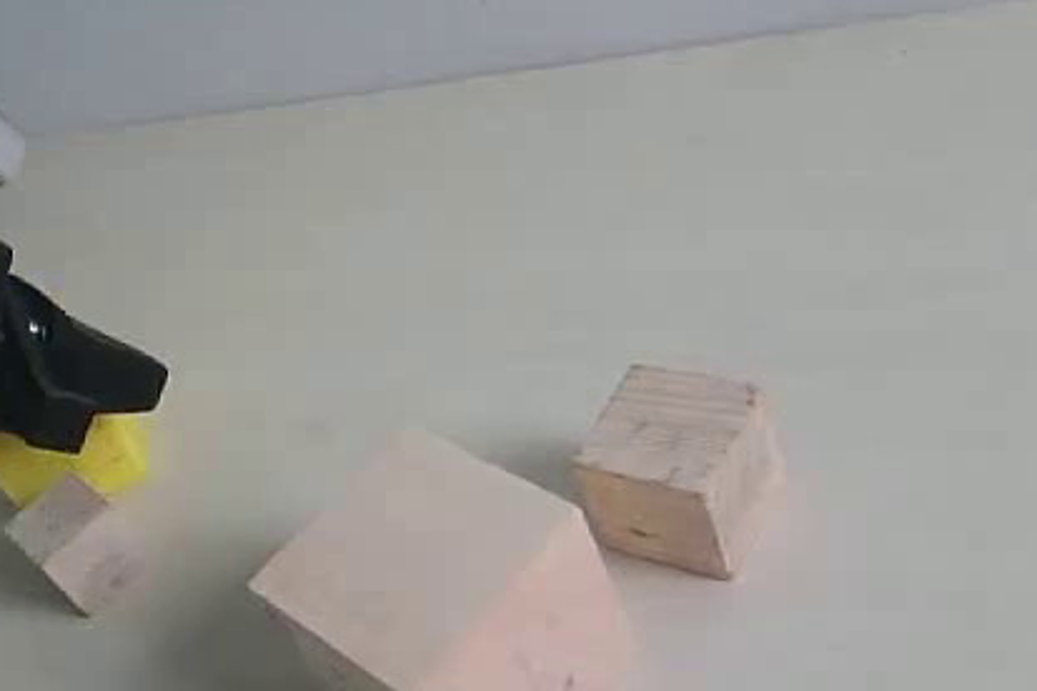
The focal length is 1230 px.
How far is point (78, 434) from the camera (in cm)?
50.1
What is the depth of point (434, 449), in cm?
41.2
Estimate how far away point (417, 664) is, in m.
0.355
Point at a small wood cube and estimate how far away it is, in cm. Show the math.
Pixel: (677, 466)
Edge pixels: (587, 439), (768, 492)
Span in the image = sqrt((768 - 587)**2 + (492 - 439)**2) = 189 px
Real span ~ 6.5 cm
Depth = focal length * real span / span in the image = 1230 * 6.5 / 189 = 42.3 cm
